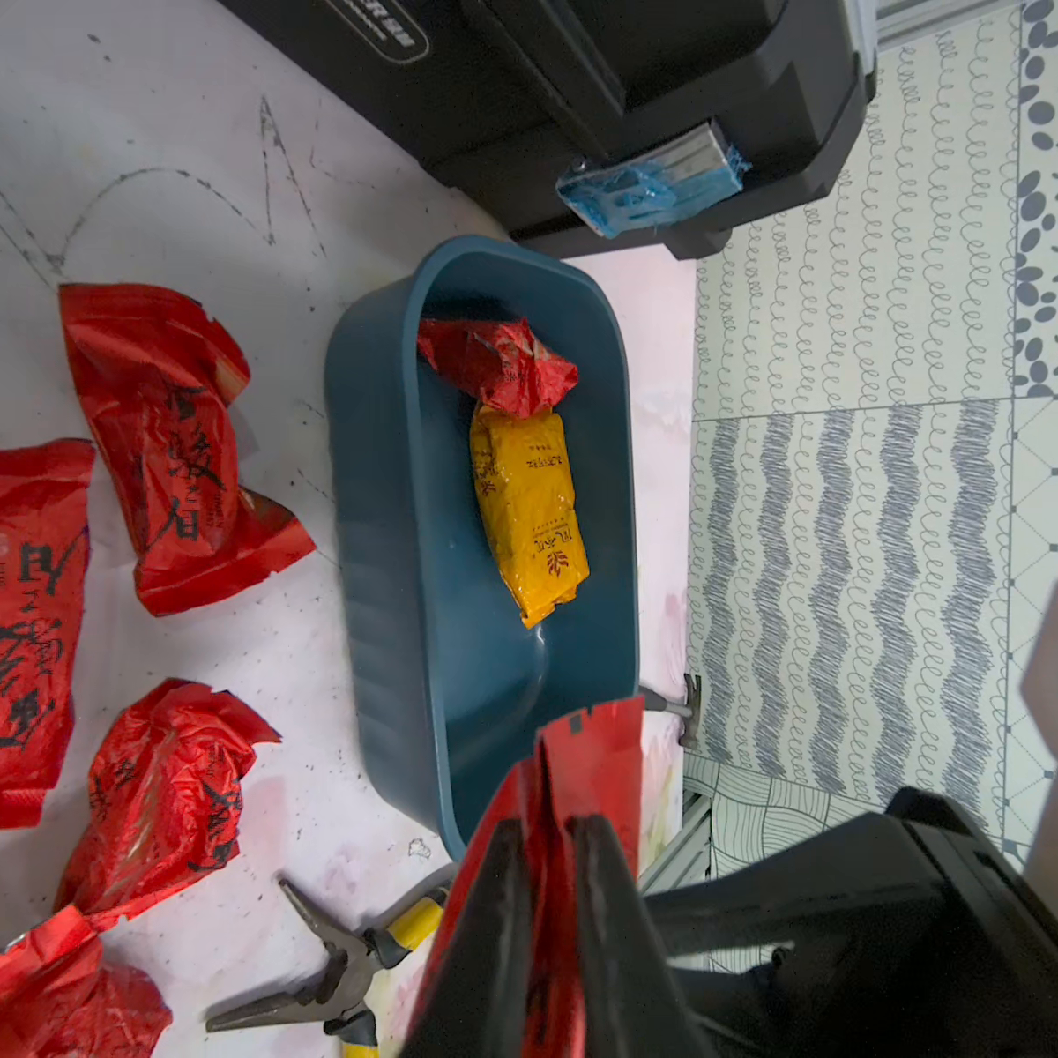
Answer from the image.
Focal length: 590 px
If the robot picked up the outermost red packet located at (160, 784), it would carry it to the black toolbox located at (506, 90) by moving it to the right in the frame.
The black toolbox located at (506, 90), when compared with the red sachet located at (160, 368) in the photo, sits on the right.
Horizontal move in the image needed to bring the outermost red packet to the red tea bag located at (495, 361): right.
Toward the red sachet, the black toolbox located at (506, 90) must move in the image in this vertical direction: down.
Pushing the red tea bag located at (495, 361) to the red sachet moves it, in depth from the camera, closer
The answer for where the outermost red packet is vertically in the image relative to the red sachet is down.
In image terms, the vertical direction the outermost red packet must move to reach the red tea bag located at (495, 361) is up.
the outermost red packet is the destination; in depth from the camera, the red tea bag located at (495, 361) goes closer
